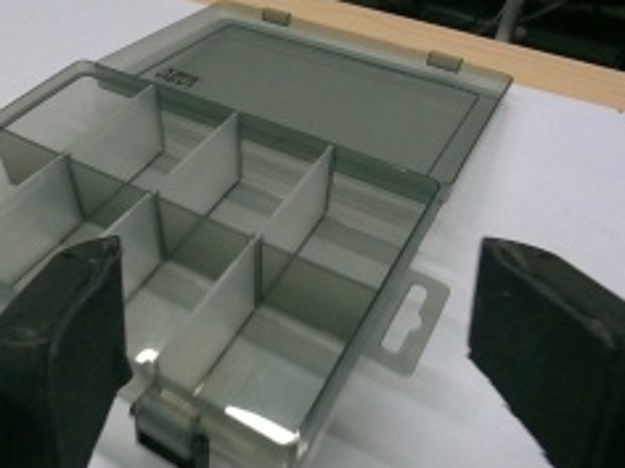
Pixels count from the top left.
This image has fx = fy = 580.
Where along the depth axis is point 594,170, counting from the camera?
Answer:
That's 12.3in.
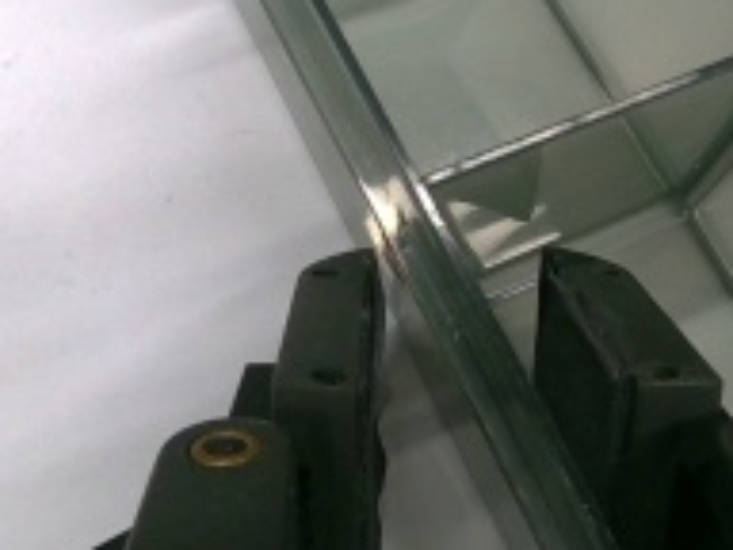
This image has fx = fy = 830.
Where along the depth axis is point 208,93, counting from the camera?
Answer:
That's 5.0in.
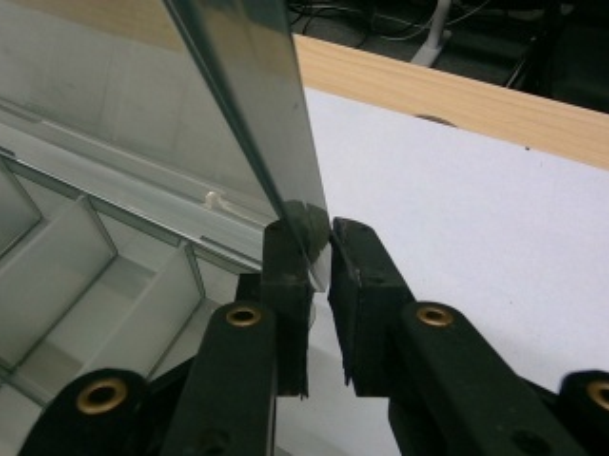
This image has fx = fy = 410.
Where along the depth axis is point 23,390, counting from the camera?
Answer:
That's 5.8in.
